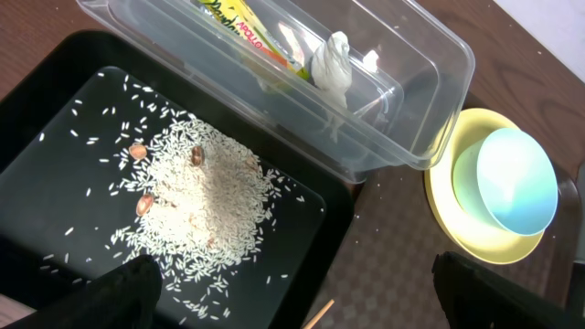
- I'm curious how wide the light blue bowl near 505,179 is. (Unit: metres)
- Probably around 0.122 metres.
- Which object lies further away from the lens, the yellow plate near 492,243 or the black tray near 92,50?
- It's the yellow plate.
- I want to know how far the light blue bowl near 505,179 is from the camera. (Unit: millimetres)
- The camera is 374 millimetres from the light blue bowl near 505,179.
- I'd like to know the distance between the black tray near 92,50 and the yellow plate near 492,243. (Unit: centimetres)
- About 46.9 centimetres, straight-line.
